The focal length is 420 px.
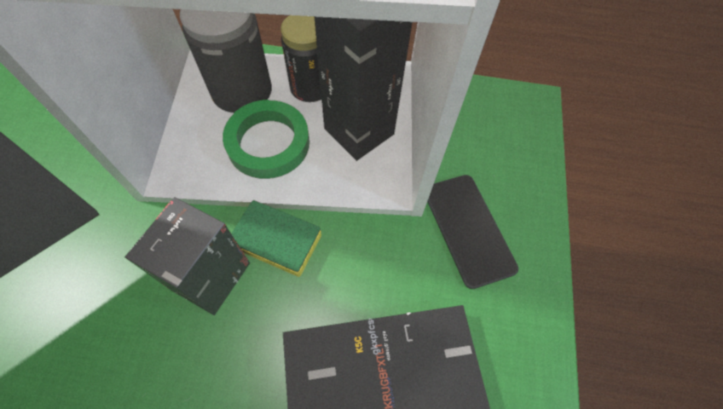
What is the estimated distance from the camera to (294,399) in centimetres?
42.6

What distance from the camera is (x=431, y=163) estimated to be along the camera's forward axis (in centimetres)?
43.8

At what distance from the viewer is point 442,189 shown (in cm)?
56.3

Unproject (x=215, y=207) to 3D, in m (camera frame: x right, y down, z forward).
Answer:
(-0.191, 0.004, 0.551)

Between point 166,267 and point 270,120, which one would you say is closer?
point 166,267

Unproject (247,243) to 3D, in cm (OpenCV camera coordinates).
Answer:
(-13.6, 4.6, 50.4)

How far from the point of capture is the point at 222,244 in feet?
1.404

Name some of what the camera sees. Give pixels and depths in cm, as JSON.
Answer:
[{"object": "box", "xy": [191, 255], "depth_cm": 39.4}, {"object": "phone", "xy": [471, 233], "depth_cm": 53.5}, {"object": "jar", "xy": [301, 57], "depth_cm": 53.2}]

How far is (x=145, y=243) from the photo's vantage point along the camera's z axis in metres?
0.399

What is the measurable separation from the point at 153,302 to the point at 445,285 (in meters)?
0.347

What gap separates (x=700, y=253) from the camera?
1.307 m

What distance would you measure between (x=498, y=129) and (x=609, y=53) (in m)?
1.418

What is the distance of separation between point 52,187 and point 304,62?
30.9 centimetres

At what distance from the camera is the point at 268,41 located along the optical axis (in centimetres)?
166.9

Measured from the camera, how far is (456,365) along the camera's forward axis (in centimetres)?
44.4

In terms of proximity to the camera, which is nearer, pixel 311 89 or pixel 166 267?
pixel 166 267

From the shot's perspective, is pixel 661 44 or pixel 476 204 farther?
pixel 661 44

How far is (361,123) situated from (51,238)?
349mm
